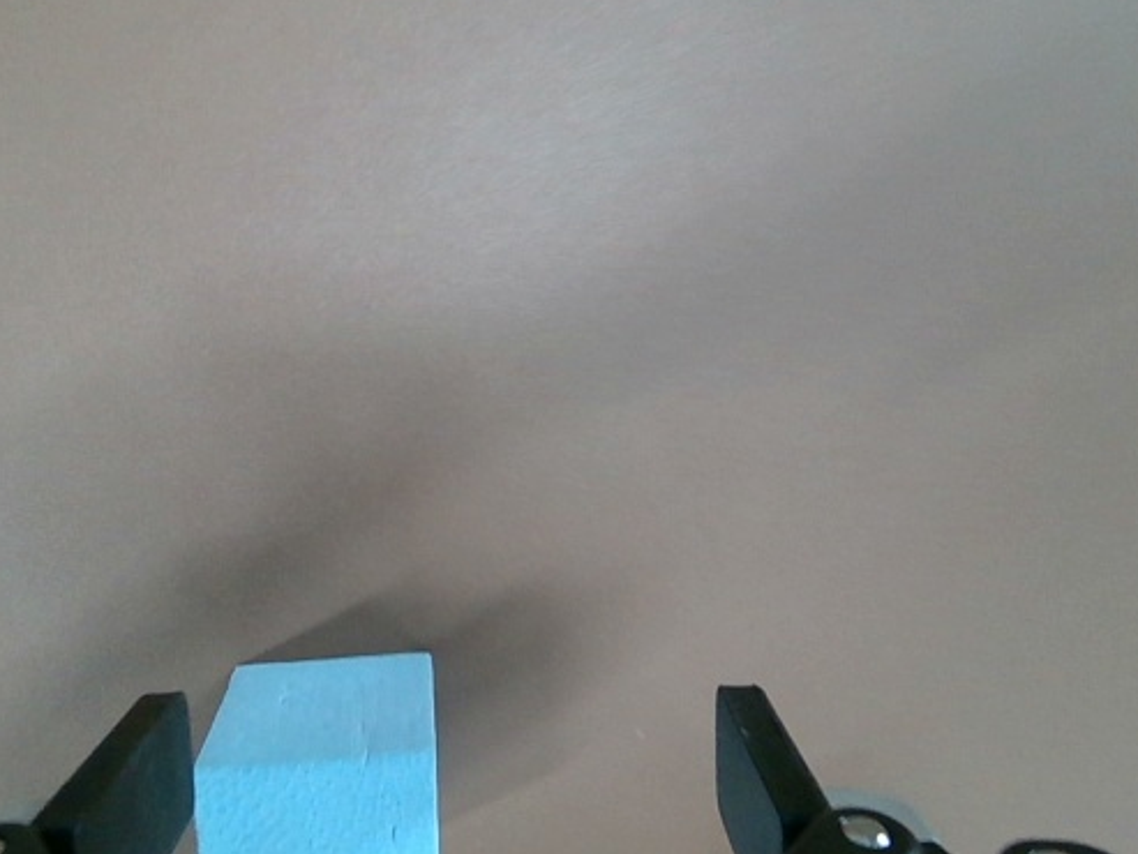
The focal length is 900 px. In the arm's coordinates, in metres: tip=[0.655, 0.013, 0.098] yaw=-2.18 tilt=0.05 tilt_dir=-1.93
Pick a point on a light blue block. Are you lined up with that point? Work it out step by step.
Light blue block: at (315, 769)
Spot straight below the gripper: (457, 539)
Gap right in the image ≈ -0.035 m
Gap up in the image ≈ -0.040 m
Image right, in the arm's axes = (cos(yaw), sin(yaw)) = (cos(-2.18), sin(-2.18)) = (-0.572, -0.820)
Image up, in the arm's axes = (-sin(yaw), cos(yaw)) = (0.820, -0.572)
Move = gap right × image right + gap up × image up = -0.035 × (-0.572, -0.820) + (-0.040) × (0.820, -0.572) = (-0.013, 0.052) m
Target = tip + move = (0.655, 0.013) + (-0.013, 0.052) = (0.642, 0.065) m
Length of the move = √((-0.013)² + 0.052²) = 0.054 m
Lined up (within 0.02 m)? 0.054 ≥ 0.02, so no
